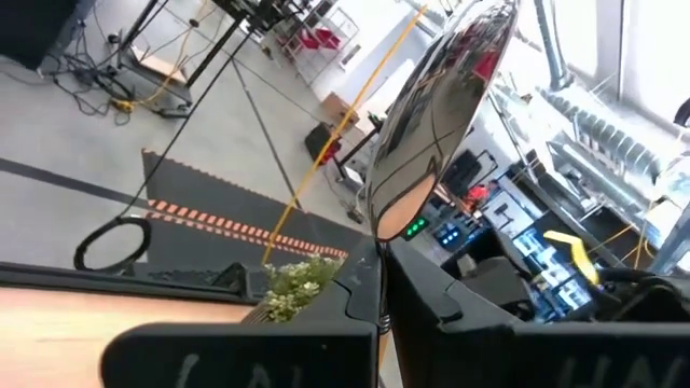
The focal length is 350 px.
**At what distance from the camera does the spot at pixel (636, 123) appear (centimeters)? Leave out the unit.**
337.6

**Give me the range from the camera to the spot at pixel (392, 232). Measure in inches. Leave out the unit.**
3.8

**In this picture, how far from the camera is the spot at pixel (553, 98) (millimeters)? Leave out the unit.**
4033

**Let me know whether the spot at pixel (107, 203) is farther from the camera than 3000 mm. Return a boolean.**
False

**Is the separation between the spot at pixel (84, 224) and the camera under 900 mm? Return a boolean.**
False

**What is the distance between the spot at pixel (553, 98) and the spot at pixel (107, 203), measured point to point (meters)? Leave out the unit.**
4.430

